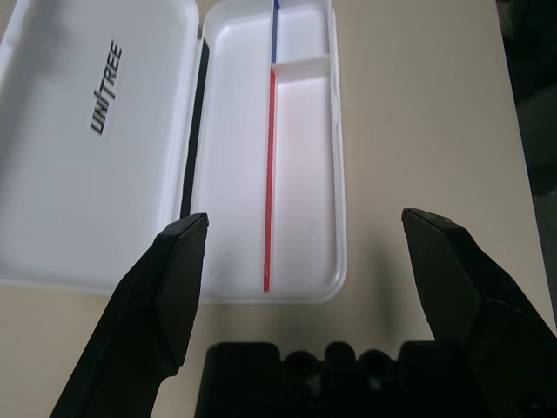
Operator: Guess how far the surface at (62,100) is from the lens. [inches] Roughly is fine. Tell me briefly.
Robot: Maybe 6 inches.
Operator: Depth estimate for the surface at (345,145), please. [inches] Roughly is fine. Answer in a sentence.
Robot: The depth is 7 inches.
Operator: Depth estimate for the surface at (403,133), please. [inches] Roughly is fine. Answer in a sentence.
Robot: It's 7 inches away.
